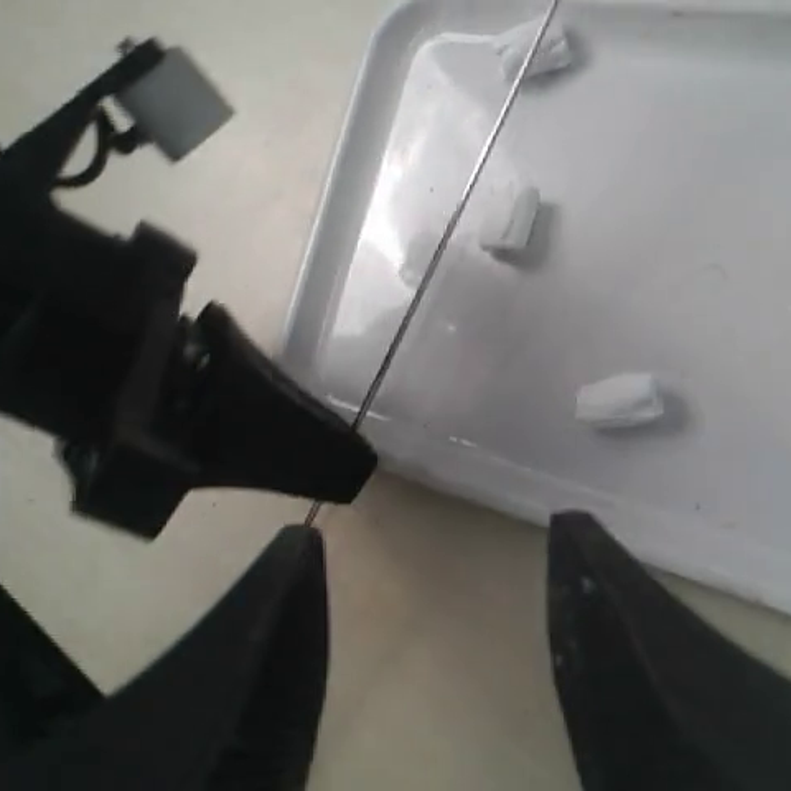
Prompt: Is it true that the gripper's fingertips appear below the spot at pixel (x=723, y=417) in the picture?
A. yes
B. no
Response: A.

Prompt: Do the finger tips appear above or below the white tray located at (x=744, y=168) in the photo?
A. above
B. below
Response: B.

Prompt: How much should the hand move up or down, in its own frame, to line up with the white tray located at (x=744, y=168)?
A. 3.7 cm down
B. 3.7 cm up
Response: B.

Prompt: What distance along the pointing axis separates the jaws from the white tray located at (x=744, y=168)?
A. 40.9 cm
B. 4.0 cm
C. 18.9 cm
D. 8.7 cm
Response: C.

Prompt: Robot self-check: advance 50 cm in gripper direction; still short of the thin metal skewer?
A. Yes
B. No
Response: B.

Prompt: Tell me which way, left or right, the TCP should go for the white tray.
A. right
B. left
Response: A.

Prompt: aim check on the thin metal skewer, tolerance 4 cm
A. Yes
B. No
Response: B.

